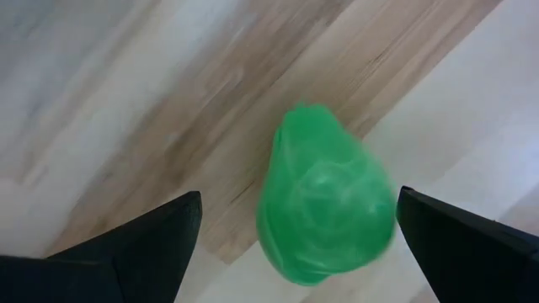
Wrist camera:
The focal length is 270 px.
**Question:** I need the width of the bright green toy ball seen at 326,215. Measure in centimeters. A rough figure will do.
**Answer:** roughly 4 cm

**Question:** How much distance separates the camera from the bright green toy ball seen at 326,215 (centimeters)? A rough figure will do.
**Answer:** Around 8 cm.

